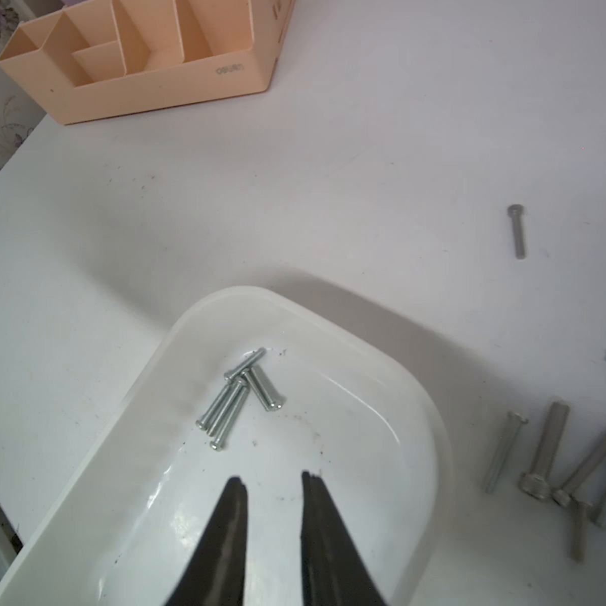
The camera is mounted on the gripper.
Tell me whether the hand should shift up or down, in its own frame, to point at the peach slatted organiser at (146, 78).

Up.

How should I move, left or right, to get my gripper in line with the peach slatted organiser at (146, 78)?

Left.

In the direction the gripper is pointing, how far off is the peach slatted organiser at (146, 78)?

0.382 m.

